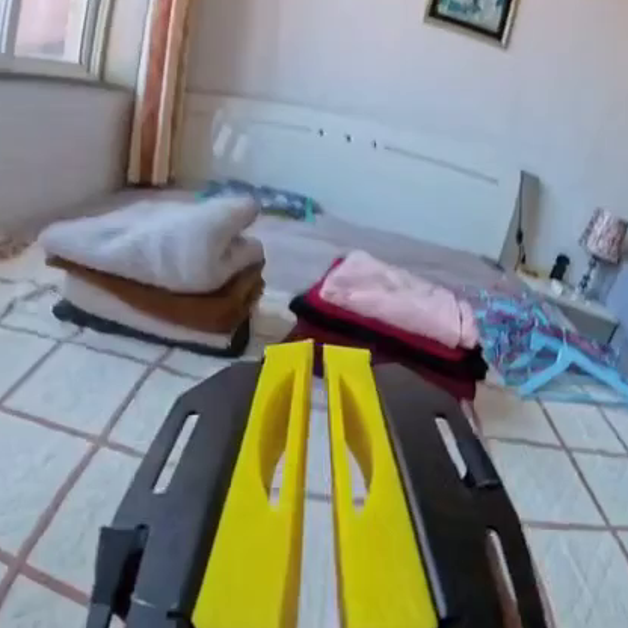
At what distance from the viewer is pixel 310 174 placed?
239.7cm

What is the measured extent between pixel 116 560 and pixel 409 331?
2.154 feet

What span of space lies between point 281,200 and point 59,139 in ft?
3.601

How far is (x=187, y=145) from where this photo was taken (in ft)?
7.797

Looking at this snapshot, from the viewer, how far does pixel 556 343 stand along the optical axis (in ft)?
3.502

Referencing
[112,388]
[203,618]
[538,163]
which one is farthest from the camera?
[538,163]

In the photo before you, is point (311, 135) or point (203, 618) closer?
point (203, 618)

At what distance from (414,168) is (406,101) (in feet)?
1.260

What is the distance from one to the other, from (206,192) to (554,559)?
2117 mm

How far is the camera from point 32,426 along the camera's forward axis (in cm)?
50.9

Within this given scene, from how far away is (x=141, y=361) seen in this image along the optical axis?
710 millimetres

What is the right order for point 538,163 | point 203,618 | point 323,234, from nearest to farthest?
point 203,618, point 323,234, point 538,163

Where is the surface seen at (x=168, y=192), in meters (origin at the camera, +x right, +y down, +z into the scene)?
(-0.730, -0.633, 2.074)

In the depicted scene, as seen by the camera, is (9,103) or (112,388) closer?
(112,388)

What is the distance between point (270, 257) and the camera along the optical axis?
143.9 centimetres

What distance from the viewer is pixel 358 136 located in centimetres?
232.2

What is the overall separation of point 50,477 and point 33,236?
1.129 meters

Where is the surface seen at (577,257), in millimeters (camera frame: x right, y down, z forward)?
(1662, -427, 2413)

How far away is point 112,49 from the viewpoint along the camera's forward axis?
76.76 inches

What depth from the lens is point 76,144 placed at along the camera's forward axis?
5.448ft

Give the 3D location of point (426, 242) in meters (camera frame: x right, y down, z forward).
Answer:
(0.597, -0.397, 2.239)

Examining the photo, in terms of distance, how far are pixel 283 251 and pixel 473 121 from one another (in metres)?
1.528
